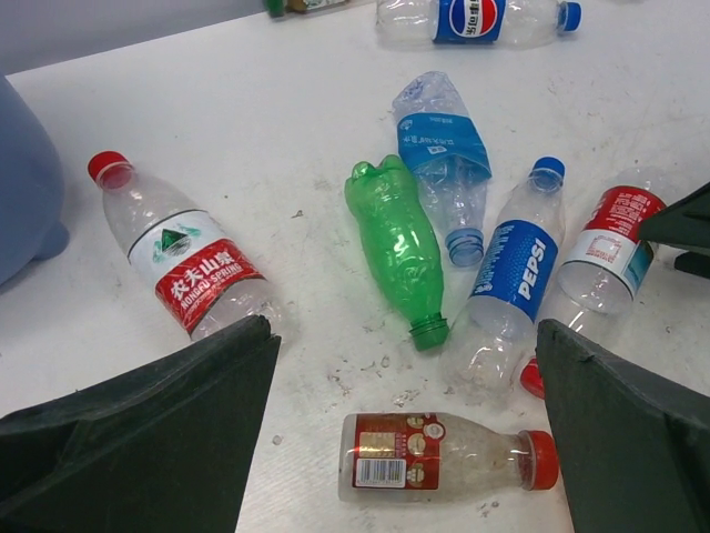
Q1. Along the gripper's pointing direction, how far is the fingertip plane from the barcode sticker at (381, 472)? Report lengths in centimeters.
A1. 1.2 centimeters

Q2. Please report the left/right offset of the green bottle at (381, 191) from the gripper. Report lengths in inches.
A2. 1.1 inches left

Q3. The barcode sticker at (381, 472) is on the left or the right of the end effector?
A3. Left

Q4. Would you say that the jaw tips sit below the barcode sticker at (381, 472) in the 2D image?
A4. No

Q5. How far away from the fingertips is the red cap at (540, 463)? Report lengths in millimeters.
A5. 226 millimeters

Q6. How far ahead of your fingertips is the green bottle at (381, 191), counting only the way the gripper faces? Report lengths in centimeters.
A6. 21.4 centimeters

